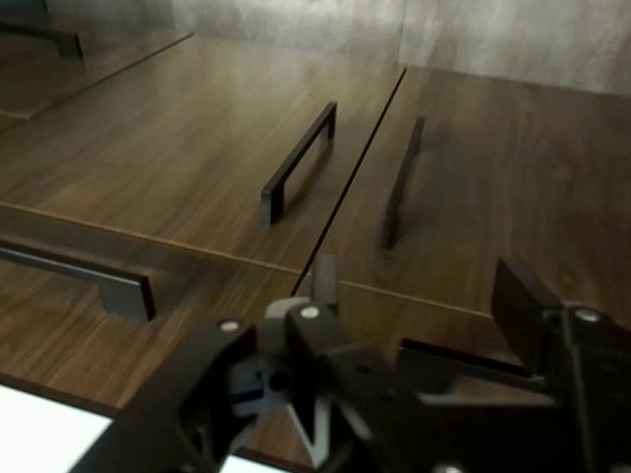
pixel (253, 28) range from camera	98.1 cm
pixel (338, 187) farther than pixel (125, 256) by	10.4 cm
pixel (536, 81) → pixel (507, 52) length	7.4 cm
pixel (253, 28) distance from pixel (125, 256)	71.6 cm
